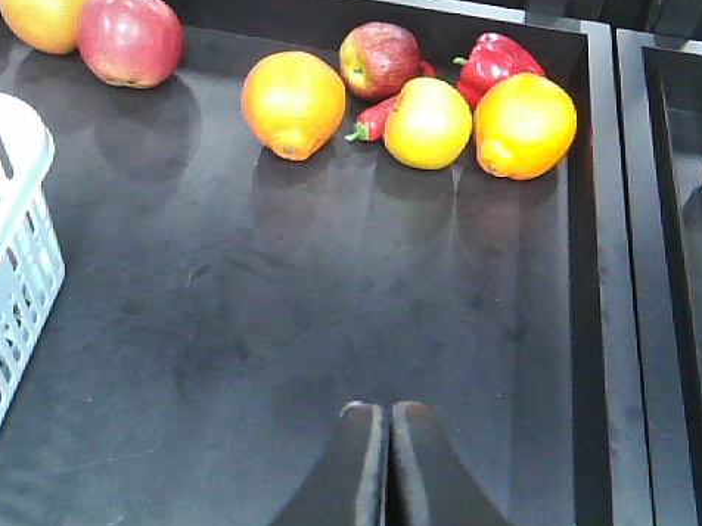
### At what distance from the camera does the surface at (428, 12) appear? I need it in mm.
746 millimeters

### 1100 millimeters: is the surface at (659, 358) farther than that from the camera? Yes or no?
no

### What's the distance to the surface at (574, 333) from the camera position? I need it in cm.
57.3 centimeters

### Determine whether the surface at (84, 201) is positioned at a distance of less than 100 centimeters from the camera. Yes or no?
yes

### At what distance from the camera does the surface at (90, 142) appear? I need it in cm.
69.6 centimeters

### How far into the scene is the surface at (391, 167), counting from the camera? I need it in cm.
69.4 centimeters

